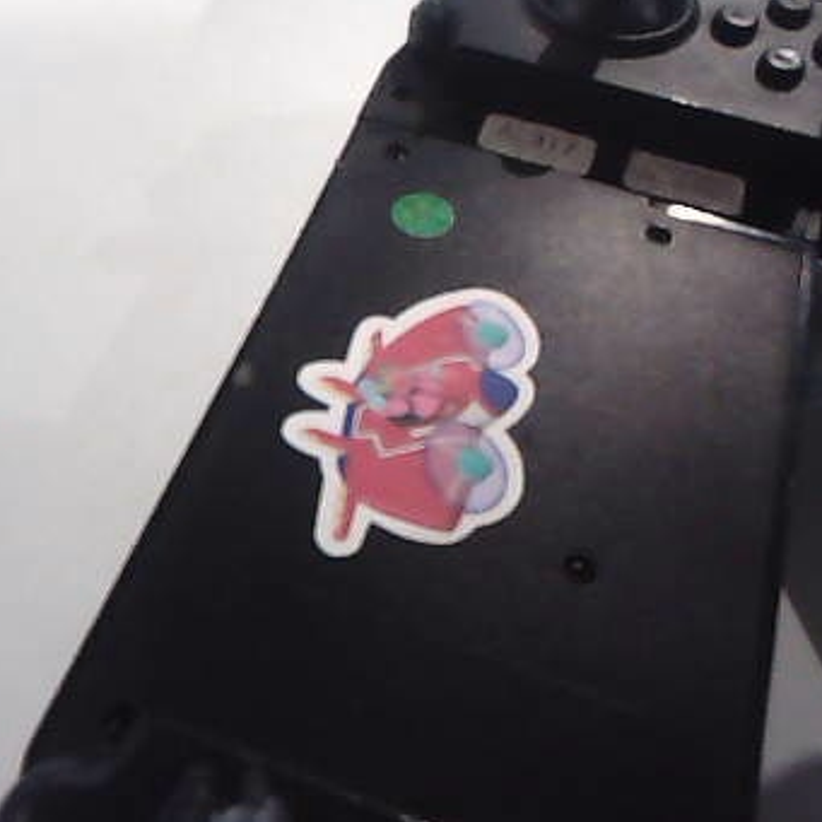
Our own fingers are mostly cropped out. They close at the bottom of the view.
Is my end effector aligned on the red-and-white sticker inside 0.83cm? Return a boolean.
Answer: false
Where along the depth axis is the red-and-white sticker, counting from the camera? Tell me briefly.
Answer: Its depth is about 15.1cm.
